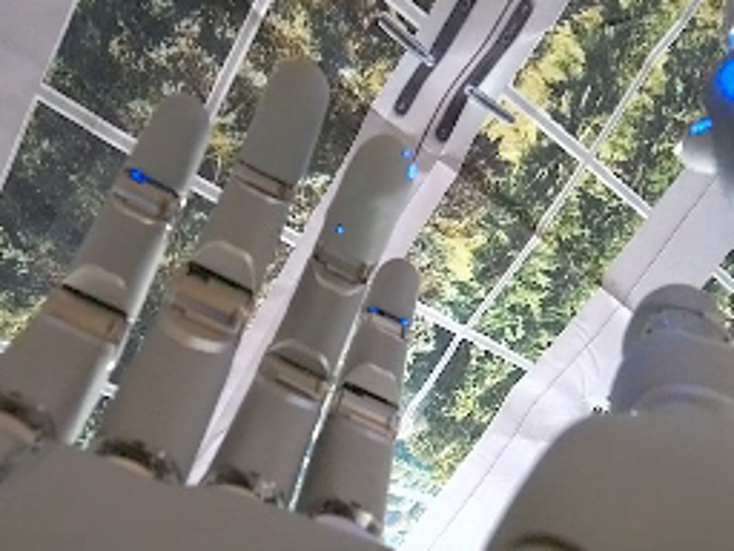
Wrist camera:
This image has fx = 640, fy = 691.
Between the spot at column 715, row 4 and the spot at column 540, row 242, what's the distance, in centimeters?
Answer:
24.5 centimeters
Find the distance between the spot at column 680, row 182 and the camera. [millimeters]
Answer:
703 millimeters
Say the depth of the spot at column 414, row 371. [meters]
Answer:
0.679 meters
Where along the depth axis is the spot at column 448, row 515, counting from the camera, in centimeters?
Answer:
80.0 centimeters
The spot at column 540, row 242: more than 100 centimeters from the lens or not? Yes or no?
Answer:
no
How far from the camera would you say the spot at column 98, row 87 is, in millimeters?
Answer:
490 millimeters
